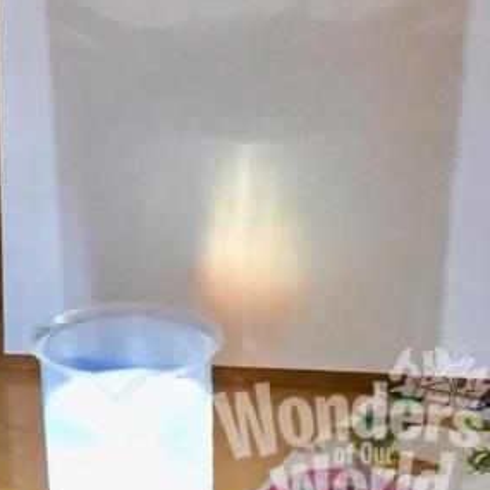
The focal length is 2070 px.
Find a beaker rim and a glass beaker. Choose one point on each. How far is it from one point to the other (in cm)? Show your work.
Beaker rim: at (126, 310), depth ≈ 122.5 cm
Glass beaker: at (129, 430), depth ≈ 111.6 cm
Offset in the image plane ≈ 6.8 cm
Depth offset = 122.5 - 111.6 = 10.9 cm
Total distance = sqrt(offset in the image plane^2 + depth offset^2) = sqrt(6.8^2 + 10.9^2) = 12.8 cm
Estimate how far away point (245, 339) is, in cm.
131.0
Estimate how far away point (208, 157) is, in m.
1.273
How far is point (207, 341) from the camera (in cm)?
118.5
